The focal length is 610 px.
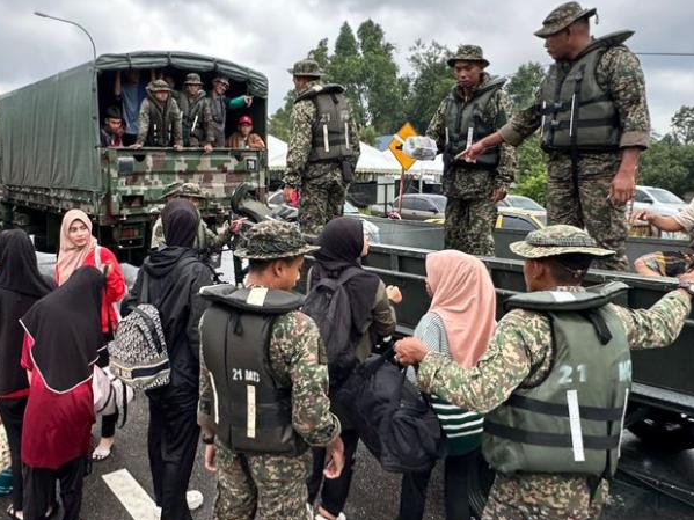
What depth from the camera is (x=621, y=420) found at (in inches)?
80.5

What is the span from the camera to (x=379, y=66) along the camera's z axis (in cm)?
4800

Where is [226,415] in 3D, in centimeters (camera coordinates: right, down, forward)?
(-43, 54, 209)

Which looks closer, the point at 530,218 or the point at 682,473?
the point at 682,473

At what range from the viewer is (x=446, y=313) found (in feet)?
8.31

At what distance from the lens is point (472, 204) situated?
4.41 metres

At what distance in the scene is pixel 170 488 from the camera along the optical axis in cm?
284

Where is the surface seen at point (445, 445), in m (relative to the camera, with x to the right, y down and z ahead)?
(0.37, 0.72, 2.46)

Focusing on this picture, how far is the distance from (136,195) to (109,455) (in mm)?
3856

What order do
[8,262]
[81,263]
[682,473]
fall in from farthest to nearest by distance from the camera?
[682,473] > [81,263] > [8,262]

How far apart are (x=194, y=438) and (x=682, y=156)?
35939 millimetres

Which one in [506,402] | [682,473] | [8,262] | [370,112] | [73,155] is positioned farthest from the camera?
[370,112]

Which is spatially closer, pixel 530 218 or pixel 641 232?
pixel 641 232

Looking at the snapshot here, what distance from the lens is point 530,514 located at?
204cm

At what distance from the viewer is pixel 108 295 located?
306cm

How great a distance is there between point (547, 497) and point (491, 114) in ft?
9.63

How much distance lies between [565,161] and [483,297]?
151cm

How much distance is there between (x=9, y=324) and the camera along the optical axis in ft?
8.78

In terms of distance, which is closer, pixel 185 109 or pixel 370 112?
pixel 185 109

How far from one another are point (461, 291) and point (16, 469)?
2386mm

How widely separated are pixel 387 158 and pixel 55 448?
64.4ft

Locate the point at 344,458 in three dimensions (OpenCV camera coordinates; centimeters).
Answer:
(-3, 94, 292)

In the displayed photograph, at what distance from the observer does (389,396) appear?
8.04 feet
